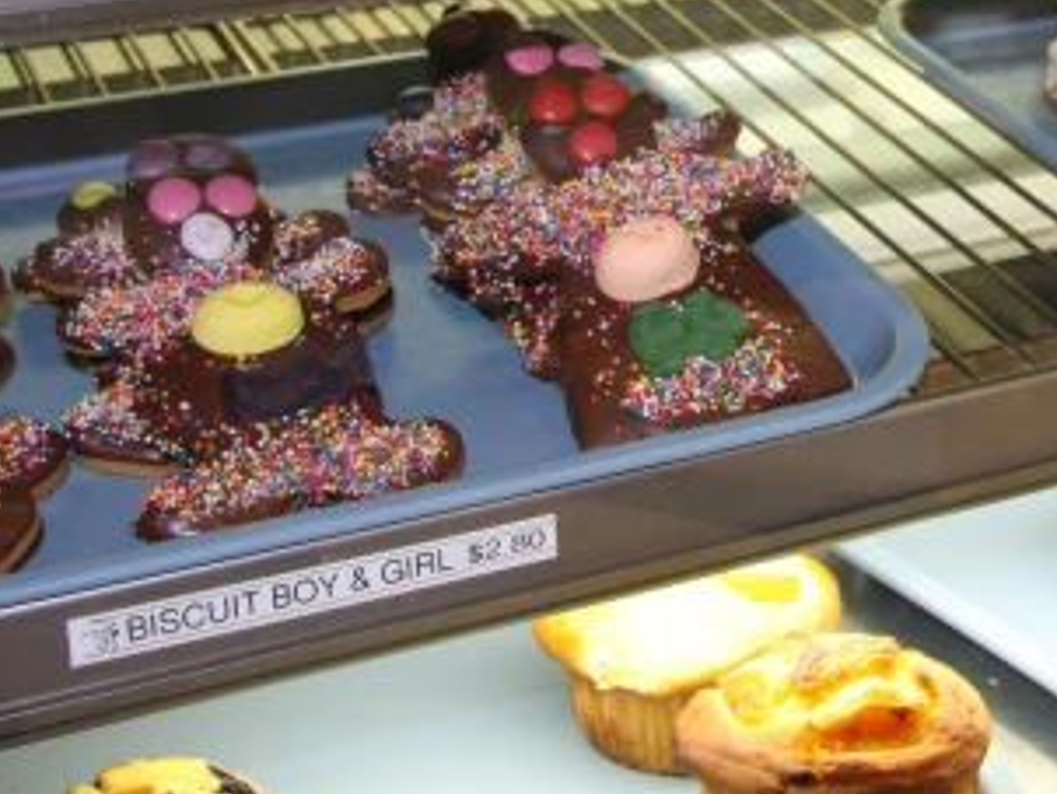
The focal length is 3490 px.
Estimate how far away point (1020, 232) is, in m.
0.970
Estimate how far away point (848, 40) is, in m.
1.109
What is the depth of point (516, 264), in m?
0.898
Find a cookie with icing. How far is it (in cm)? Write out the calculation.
Location: (253, 414)
Endpoints: (75, 407), (453, 428)
Size in the image = √((453 - 75)² + (428 - 407)²) = 379 px
True size ≈ 9.0 cm
Distance from the camera = focal length · true size / size in the image = 3490 · 9.0 / 379 = 82.9 cm
